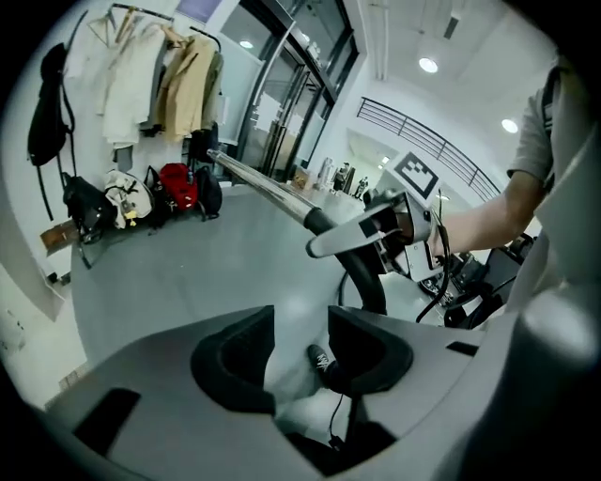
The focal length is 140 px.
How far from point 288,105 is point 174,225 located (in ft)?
8.679

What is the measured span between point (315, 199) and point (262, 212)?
1945mm

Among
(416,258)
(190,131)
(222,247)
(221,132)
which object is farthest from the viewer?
(221,132)

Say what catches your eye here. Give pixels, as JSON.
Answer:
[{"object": "wand", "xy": [268, 188]}]

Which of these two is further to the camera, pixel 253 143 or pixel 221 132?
pixel 253 143

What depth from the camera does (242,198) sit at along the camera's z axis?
189.8 centimetres

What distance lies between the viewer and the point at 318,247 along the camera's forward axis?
0.496ft

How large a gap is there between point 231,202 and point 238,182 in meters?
0.764

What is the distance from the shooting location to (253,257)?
1.113 metres

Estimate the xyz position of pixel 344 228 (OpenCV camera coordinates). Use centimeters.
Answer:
(4.6, -1.0, 14.7)

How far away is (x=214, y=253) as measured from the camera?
38.47 inches

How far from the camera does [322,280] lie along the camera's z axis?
1.227 metres

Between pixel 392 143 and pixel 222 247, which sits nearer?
pixel 222 247

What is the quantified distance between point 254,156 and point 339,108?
298.0 centimetres

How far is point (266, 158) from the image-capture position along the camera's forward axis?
8.164 ft

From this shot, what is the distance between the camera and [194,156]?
94.1 centimetres

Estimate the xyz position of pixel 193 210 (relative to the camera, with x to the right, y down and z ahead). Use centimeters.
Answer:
(-109.7, -27.5, 124.2)

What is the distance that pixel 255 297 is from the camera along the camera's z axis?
2.783ft
